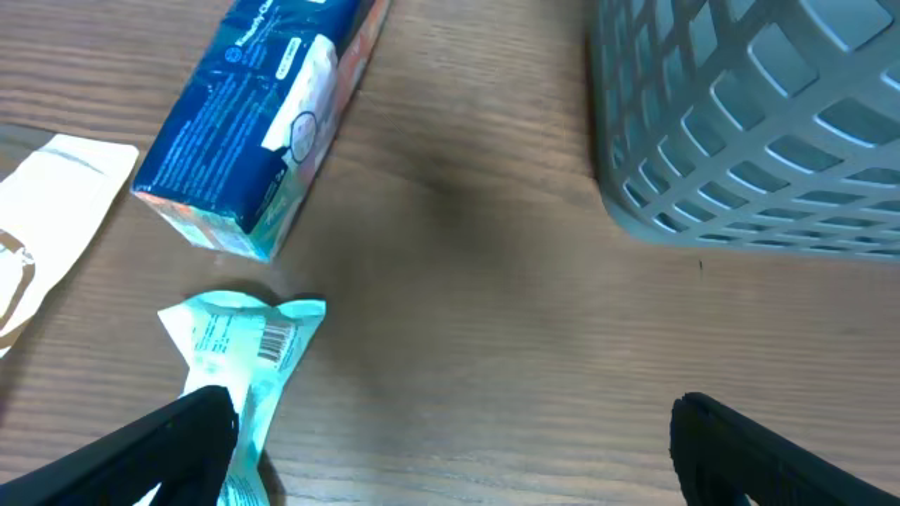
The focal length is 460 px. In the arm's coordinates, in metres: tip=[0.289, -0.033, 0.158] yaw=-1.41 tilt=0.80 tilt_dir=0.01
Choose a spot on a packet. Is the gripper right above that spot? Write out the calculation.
Packet: at (66, 170)
Spot straight below the gripper: (405, 412)
Error right in the image: about -0.197 m
Error up in the image: about 0.126 m
Image right, in the arm's axes = (cos(yaw), sin(yaw)) = (cos(-1.41), sin(-1.41)) = (0.160, -0.987)
Image up, in the arm's axes = (-sin(yaw), cos(yaw)) = (0.987, 0.160)
Move = error right * image right + error up * image up = -0.197 * (0.160, -0.987) + 0.126 * (0.987, 0.160) = (0.093, 0.215) m
New position = tip + move = (0.289, -0.033) + (0.093, 0.215) = (0.382, 0.182) m
Distance to move = sqrt(0.093^2 + 0.215^2) = 0.234 m
Lined up (within 0.02 m)? 0.234 >= 0.02, so no
